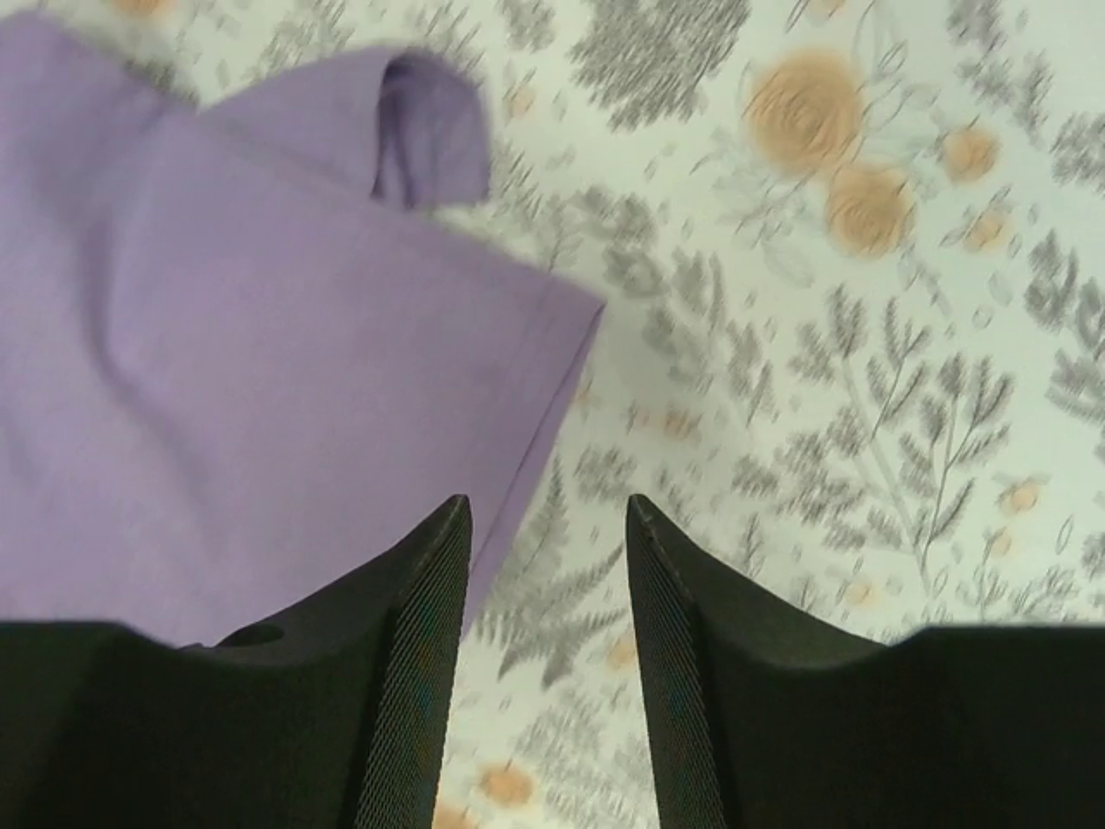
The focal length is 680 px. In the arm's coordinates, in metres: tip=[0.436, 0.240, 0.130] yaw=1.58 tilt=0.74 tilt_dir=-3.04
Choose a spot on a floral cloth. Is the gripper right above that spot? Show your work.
Floral cloth: pixel (831, 206)
Spot straight below the gripper: (574, 432)
Offset right in the image ≈ 0.091 m
Offset up in the image ≈ 0.083 m
Image right, in the arm's axes = (cos(yaw), sin(yaw)) = (cos(1.58), sin(1.58)) = (-0.009, 1.000)
Image up, in the arm's axes = (-sin(yaw), cos(yaw)) = (-1.000, -0.009)
Move = offset right · image right + offset up · image up = 0.091 · (-0.009, 1.000) + 0.083 · (-1.000, -0.009) = (-0.084, 0.090) m
New position = tip + move = (0.436, 0.240) + (-0.084, 0.090) = (0.352, 0.330) m
Distance to move = √((-0.084)² + 0.090²) = 0.123 m
Lined up (within 0.02 m)? 0.123 ≥ 0.02, so no
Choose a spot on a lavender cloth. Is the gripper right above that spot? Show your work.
Lavender cloth: pixel (259, 367)
Spot straight below the gripper: (574, 432)
Offset right in the image ≈ -0.126 m
Offset up in the image ≈ 0.024 m
Image right, in the arm's axes = (cos(yaw), sin(yaw)) = (cos(1.58), sin(1.58)) = (-0.009, 1.000)
Image up, in the arm's axes = (-sin(yaw), cos(yaw)) = (-1.000, -0.009)
Move = offset right · image right + offset up · image up = -0.126 · (-0.009, 1.000) + 0.024 · (-1.000, -0.009) = (-0.023, -0.126) m
New position = tip + move = (0.436, 0.240) + (-0.023, -0.126) = (0.413, 0.114) m
Distance to move = √((-0.023)² + (-0.126)²) = 0.128 m
Lined up (within 0.02 m)? 0.128 ≥ 0.02, so no
